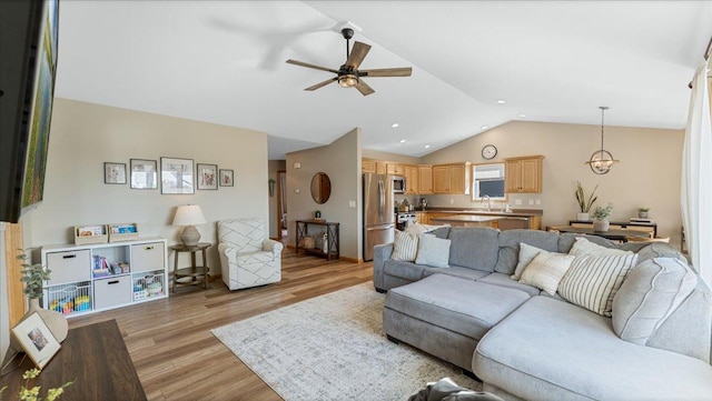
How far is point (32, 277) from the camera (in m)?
1.612
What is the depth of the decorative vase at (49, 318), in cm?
147.9
